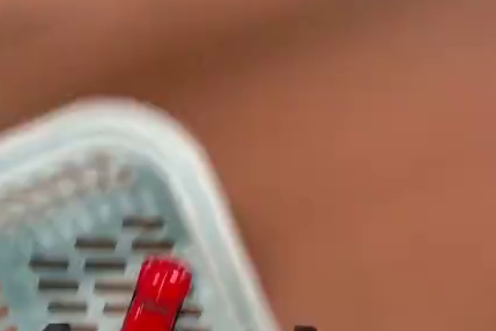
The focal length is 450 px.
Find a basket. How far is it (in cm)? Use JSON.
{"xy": [217, 210], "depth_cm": 23.1}
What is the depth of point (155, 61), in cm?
40.6
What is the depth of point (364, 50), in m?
0.406
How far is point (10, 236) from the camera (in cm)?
39.6
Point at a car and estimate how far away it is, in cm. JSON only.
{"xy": [150, 314], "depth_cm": 36.7}
